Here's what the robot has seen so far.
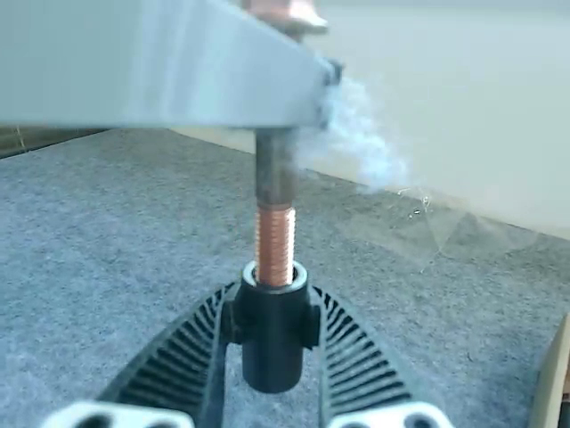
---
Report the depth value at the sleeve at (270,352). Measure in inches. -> ~4.5 inches
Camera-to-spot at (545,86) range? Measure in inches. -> ~14.9 inches
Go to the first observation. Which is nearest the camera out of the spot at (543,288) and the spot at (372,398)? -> the spot at (372,398)
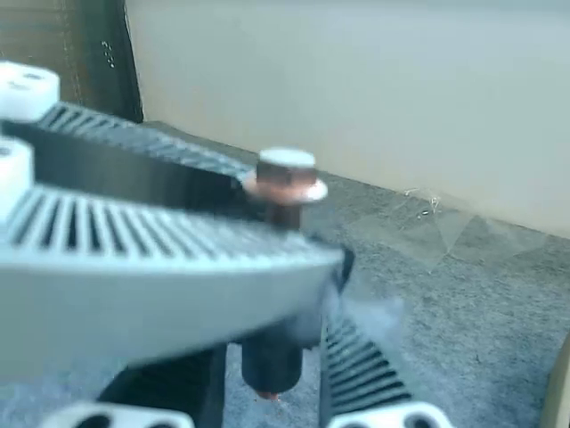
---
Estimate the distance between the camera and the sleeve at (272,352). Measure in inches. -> ~4.6 inches
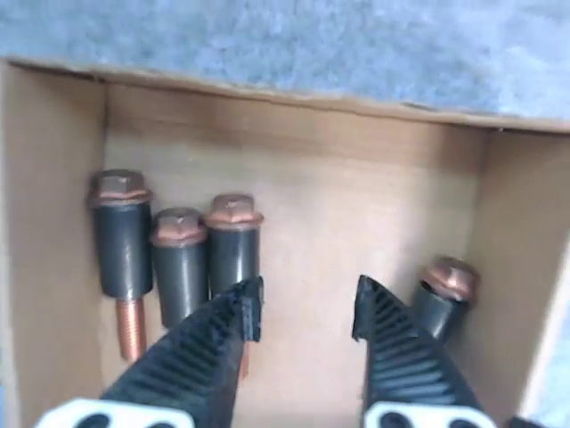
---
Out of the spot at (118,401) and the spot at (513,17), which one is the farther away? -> the spot at (513,17)
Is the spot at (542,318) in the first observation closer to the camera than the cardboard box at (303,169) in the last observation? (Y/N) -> N
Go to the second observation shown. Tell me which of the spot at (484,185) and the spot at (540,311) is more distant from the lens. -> the spot at (484,185)
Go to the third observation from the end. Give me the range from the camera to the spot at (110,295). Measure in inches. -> ~13.0 inches
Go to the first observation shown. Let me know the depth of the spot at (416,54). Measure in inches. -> ~17.1 inches
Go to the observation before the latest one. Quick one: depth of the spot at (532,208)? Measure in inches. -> ~16.9 inches
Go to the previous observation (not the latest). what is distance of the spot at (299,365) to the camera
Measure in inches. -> ~4.9 inches
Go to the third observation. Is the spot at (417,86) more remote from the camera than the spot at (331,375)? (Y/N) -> N
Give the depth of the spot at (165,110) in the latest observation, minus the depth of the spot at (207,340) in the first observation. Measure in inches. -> 1.8 inches
